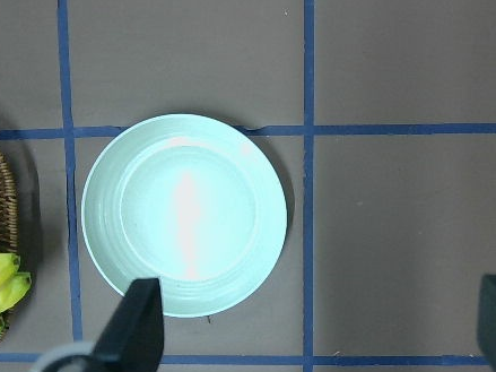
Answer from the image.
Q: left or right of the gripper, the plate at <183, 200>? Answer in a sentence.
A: Relative to the gripper, the plate at <183, 200> is on the left.
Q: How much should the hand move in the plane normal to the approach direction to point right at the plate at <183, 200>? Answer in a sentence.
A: Aligning the claw with the plate at <183, 200> in the end effector's frame takes 0.116 meters left and 0.076 meters down.
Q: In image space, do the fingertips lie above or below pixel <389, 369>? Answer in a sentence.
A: The fingertips appear above pixel <389, 369> in the picture.
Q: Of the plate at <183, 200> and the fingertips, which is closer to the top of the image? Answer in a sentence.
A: The plate at <183, 200> is closer to the top edge than the fingertips.
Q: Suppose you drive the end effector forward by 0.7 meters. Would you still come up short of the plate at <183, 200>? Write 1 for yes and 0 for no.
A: 0
